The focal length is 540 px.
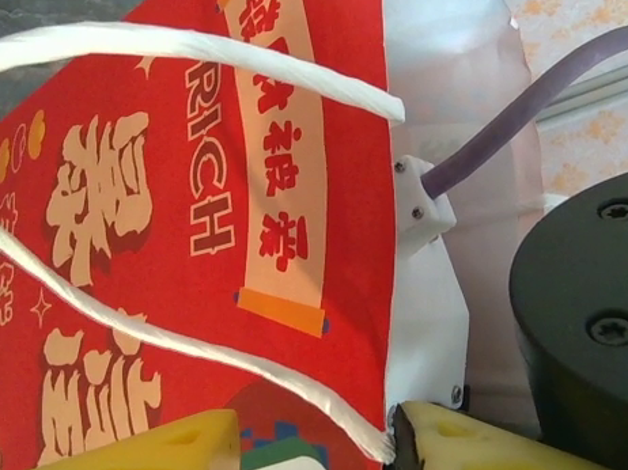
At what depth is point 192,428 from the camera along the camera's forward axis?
0.081m

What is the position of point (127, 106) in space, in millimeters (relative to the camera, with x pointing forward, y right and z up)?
(180, -63, 44)

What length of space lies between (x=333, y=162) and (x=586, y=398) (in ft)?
0.220

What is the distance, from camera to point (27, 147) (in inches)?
9.12

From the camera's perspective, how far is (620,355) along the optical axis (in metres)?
0.066

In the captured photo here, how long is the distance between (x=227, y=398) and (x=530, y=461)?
7.9cm

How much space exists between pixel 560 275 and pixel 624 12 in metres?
0.765

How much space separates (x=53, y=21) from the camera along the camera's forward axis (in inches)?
13.84

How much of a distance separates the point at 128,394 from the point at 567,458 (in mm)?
127

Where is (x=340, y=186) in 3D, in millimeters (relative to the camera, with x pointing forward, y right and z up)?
(112, 6, 10)

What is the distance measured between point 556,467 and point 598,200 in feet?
0.152

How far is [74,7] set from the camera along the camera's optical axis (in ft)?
1.197

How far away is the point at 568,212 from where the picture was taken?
9.1 cm

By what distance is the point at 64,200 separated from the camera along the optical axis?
201mm

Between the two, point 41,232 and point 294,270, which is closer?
point 294,270

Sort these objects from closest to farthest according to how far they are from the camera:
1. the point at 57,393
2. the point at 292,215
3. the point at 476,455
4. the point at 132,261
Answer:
the point at 476,455, the point at 292,215, the point at 132,261, the point at 57,393

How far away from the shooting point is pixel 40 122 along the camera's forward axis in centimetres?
22.7

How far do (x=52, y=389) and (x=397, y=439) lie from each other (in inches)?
5.87

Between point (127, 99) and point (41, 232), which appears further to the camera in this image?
point (41, 232)

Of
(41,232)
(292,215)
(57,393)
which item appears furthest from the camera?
(41,232)

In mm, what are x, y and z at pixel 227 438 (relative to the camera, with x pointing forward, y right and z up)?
(83, -13, -32)

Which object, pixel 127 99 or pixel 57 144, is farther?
pixel 57 144

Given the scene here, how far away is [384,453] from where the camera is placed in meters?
0.094
